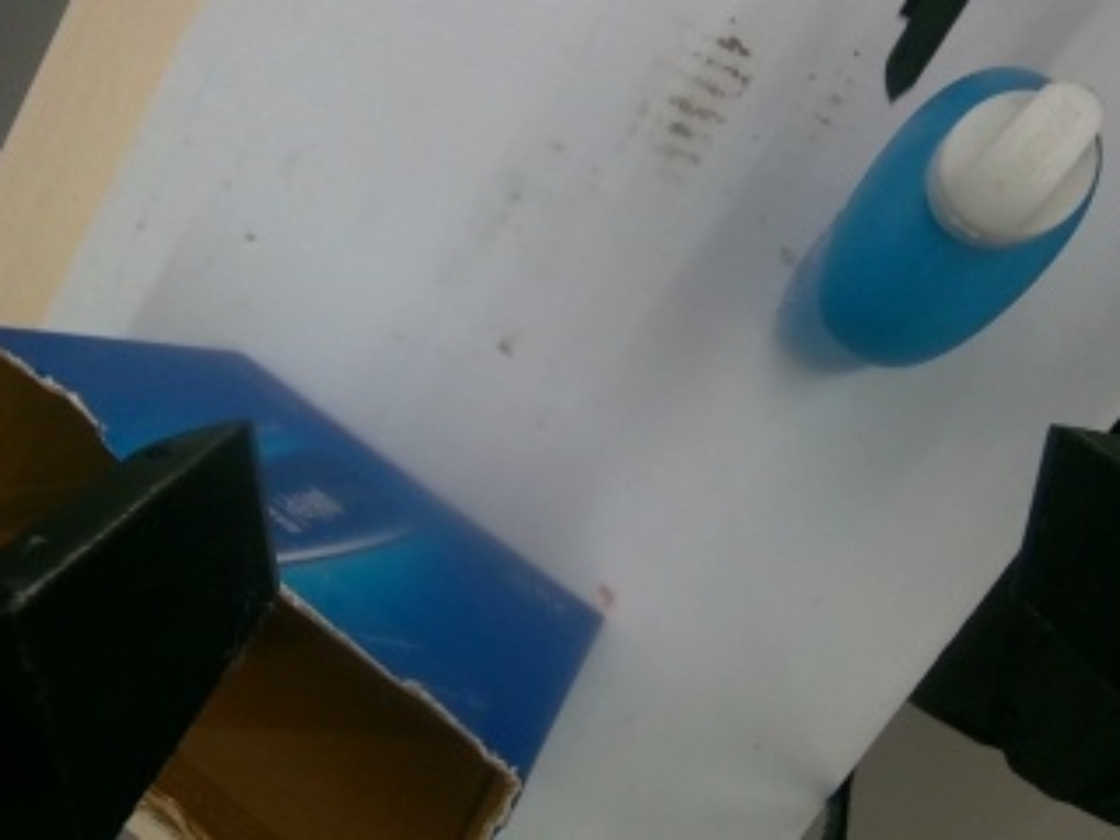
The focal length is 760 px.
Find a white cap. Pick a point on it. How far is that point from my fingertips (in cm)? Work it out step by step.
Where the fingertips would meet: at (632, 471), depth ≈ 11.4 cm
White cap: at (1016, 159), depth ≈ 16.5 cm
Forward = object depth - fingertip depth = 16.5 - 11.4 = 5.1 cm
Right of the fingertips ≈ 8.9 cm
Down from the fingertips ≈ -6.5 cm
Distance = √(forward² + right² + down²) = √(5.1² + 8.9² + (-6.5)²) = 12.1 cm
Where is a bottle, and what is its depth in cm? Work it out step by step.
Pixel: (950, 232)
Edge pixels: (851, 350), (1063, 85)
Size in the image = √((1063 - 851)² + (350 - 85)²) = 339 px
Physical size ≈ 8.1 cm
Depth = focal length × physical size / size in the image = 760 × 8.1 / 339 = 18.2 cm
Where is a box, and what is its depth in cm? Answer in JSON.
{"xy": [369, 733], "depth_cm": 37.3}
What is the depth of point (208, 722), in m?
0.306
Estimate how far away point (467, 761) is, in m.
0.383
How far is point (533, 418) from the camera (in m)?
0.389
